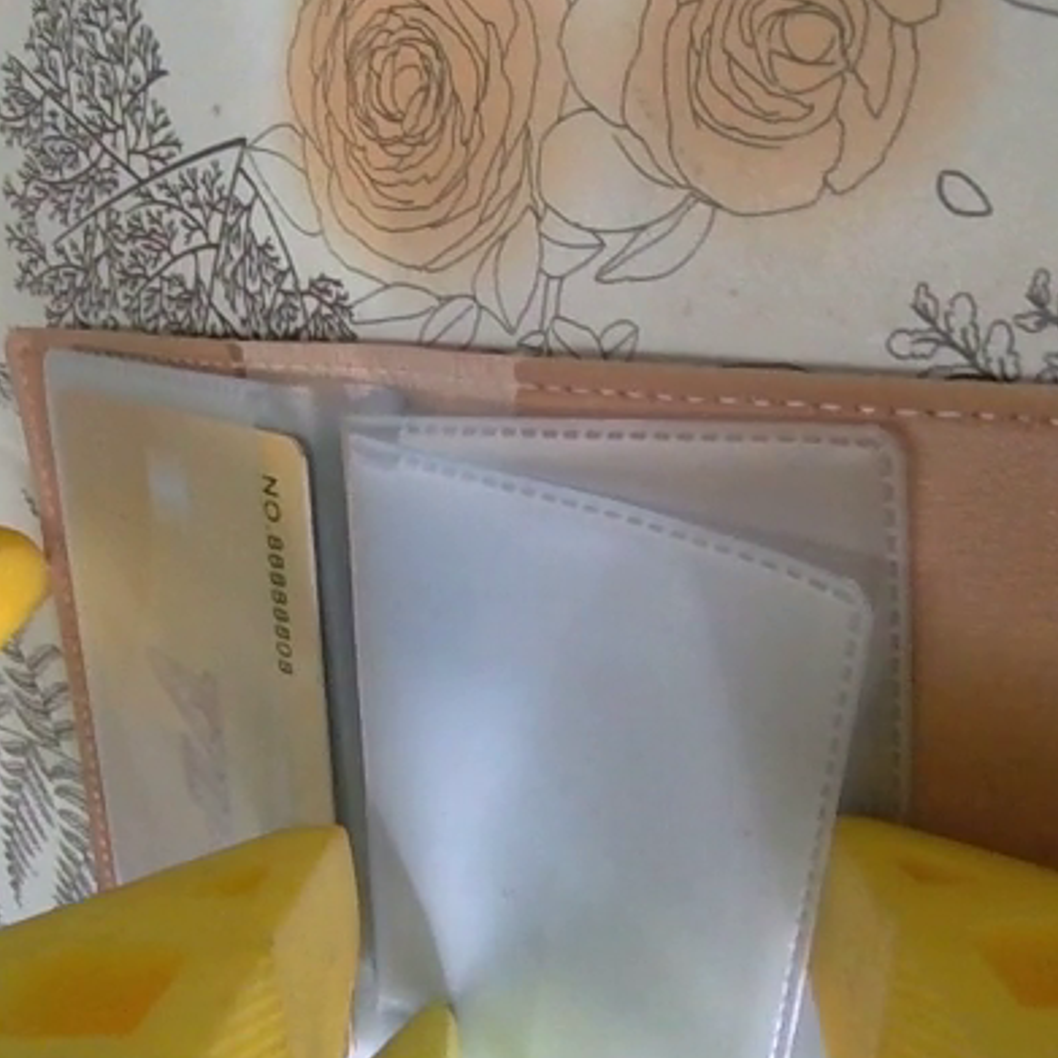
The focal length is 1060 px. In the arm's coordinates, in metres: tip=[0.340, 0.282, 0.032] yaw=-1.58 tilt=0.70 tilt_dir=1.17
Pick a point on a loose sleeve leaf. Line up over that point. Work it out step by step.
Loose sleeve leaf: pixel (615, 740)
Spot straight below the gripper: (667, 808)
Error right in the picture ≈ -0.005 m
Error up in the picture ≈ 0.006 m
Picture right, in the arm's axes = (cos(yaw), sin(yaw)) = (cos(-1.58), sin(-1.58)) = (-0.009, -1.000)
Picture up, in the arm's axes = (-sin(yaw), cos(yaw)) = (1.000, -0.009)
Move = error right × picture right + error up × picture up = -0.005 × (-0.009, -1.000) + 0.006 × (1.000, -0.009) = (0.006, 0.005) m
Target = tip + move = (0.340, 0.282) + (0.006, 0.005) = (0.346, 0.287) m
Length of the move = √(0.006² + 0.005²) = 0.008 m
Already lined up (within 0.02 m)? 0.008 < 0.02, so yes
